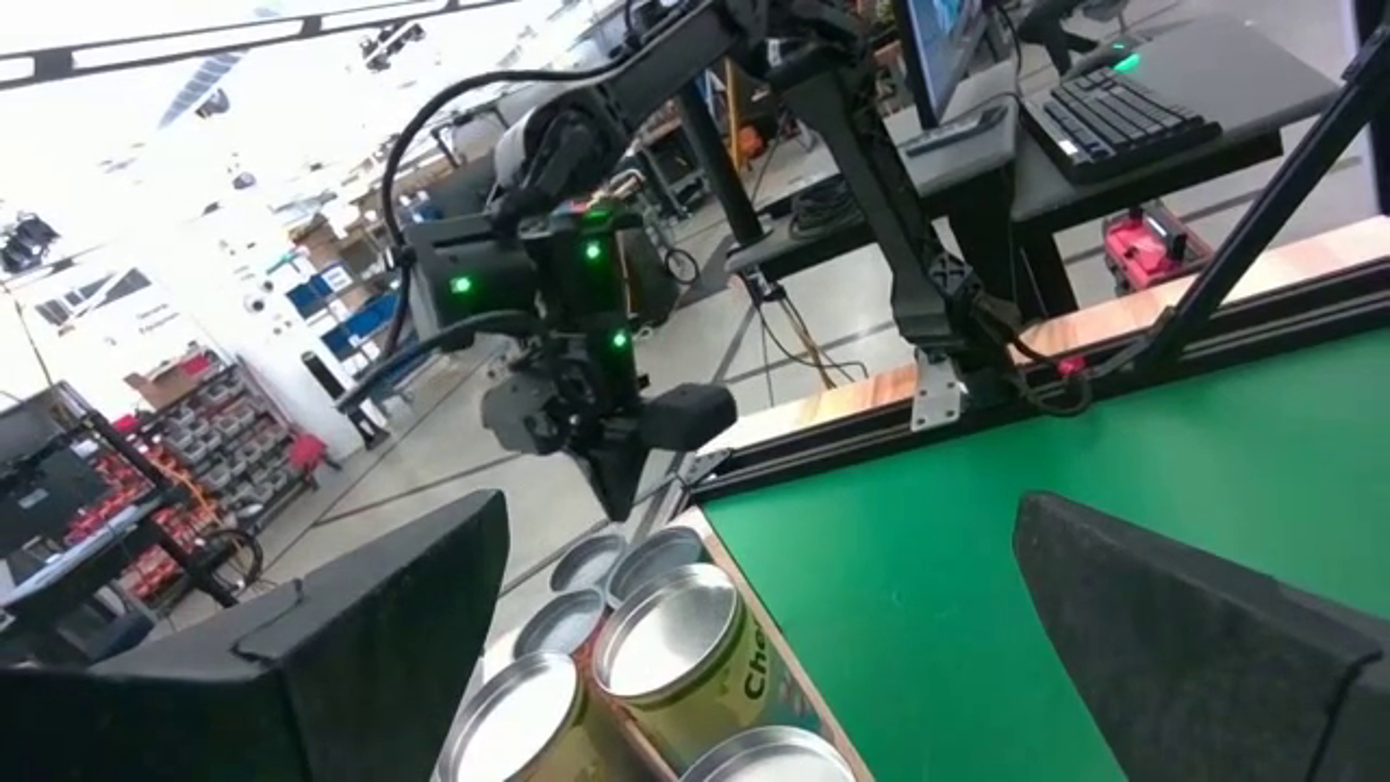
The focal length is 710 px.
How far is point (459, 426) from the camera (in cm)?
514.5
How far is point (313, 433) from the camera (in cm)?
560.1
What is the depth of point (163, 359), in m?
4.92
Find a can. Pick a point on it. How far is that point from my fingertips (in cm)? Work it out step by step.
Where the fingertips would meet: pixel (766, 520), depth ≈ 11.0 cm
Can: pixel (691, 670), depth ≈ 25.8 cm
Ahead = object depth − fingertip depth = 25.8 − 11.0 = 14.8 cm
Right of the fingertips ≈ -1.4 cm
Down from the fingertips ≈ 8.1 cm
Distance = √(ahead² + right² + down²) = √(14.8² + (-1.4)² + 8.1²) = 16.9 cm
